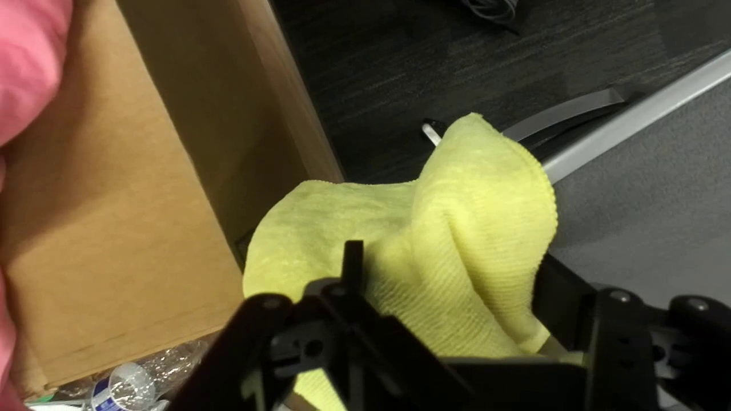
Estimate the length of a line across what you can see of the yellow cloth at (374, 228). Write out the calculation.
Physical size ≈ 11.6 cm
Edges: (262, 220), (549, 241)
Apparent size = √((549 - 262)² + (241 - 220)²) = 288 px
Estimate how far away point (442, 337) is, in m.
0.140
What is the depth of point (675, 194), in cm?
14.9
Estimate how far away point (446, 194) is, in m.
0.141
